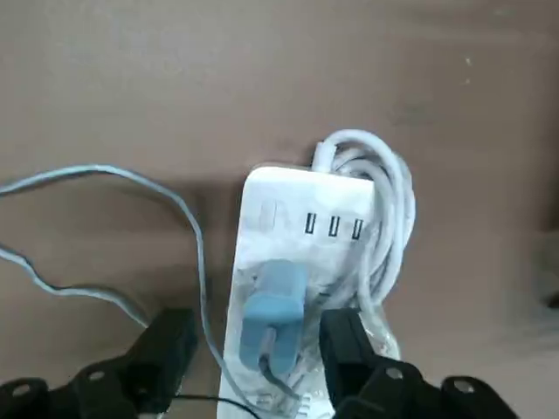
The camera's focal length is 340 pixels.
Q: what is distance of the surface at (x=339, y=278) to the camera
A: 19.5 cm
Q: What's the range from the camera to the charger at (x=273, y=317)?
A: 15.5 cm
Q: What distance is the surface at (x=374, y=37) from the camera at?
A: 21.2 cm
